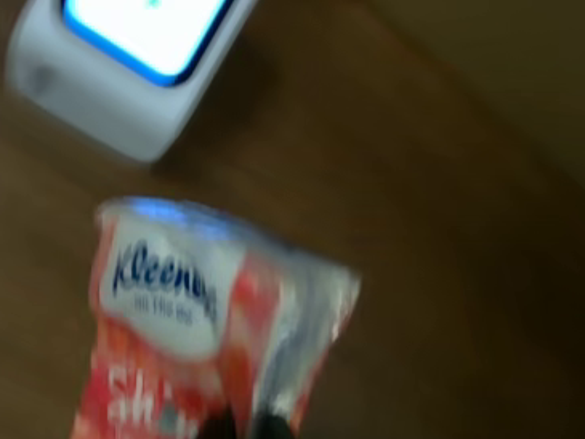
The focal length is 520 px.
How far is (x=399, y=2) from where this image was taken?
1.296ft

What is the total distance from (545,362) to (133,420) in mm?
417

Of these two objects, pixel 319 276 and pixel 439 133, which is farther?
pixel 439 133

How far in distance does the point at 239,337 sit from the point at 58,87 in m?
0.229

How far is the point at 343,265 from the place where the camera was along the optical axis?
14.34 inches

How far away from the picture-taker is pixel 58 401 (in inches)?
10.84

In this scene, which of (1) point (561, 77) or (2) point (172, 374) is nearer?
(2) point (172, 374)

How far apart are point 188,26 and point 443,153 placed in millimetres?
232

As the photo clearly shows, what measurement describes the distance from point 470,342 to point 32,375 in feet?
1.017

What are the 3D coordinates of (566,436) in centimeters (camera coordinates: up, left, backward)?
(-18.1, -22.7, -44.1)

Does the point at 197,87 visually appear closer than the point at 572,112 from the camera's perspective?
Yes

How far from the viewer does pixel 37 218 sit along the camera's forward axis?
281mm

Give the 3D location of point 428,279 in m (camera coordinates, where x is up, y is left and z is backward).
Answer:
(-0.045, -0.100, -0.394)

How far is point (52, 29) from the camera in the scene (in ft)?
0.784

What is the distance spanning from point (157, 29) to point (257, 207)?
0.129 m

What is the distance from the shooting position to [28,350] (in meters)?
0.271

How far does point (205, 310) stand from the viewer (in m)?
0.093

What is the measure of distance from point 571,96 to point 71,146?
13.80 inches

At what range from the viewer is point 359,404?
0.359 meters

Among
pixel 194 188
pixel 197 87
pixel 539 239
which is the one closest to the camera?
pixel 197 87

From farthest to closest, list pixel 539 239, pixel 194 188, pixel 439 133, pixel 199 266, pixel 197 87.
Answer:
pixel 539 239, pixel 439 133, pixel 194 188, pixel 197 87, pixel 199 266

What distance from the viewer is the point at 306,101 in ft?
1.194

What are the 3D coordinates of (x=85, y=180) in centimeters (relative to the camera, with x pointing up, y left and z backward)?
(2.3, 12.1, -29.5)
